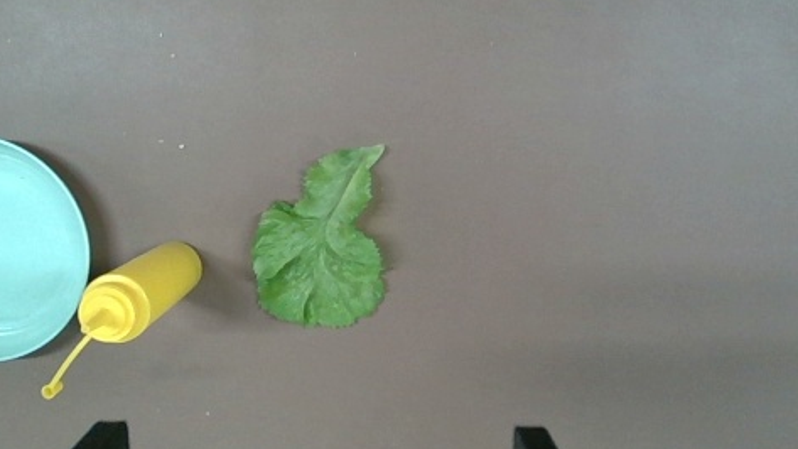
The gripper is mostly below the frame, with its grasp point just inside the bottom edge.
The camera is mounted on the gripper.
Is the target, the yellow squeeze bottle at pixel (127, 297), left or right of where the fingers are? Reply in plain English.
Aligning the TCP with the yellow squeeze bottle at pixel (127, 297) requires a shift to the left.

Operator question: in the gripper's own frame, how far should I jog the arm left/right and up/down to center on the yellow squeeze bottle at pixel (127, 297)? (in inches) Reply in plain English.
In the gripper frame, pointing the fingers straight at the yellow squeeze bottle at pixel (127, 297) calls for a shift of 5.7 in to the left and 1.3 in down.

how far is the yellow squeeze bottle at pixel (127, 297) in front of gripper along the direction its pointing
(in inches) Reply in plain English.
The along-axis distance from the fingertips to the yellow squeeze bottle at pixel (127, 297) works out to 10.2 in.

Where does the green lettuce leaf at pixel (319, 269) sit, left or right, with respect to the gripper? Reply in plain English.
Relative to the end effector, the green lettuce leaf at pixel (319, 269) falls on the left.

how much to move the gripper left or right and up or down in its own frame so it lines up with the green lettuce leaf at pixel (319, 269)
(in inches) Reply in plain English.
The in-plane displacement from the gripper axis to the green lettuce leaf at pixel (319, 269) amounts to 1.1 in to the left and 1.7 in down.

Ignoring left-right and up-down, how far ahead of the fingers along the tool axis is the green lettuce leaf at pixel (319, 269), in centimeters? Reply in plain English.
In the gripper's forward direction, the gap from the tips to the green lettuce leaf at pixel (319, 269) measures 39.4 cm.

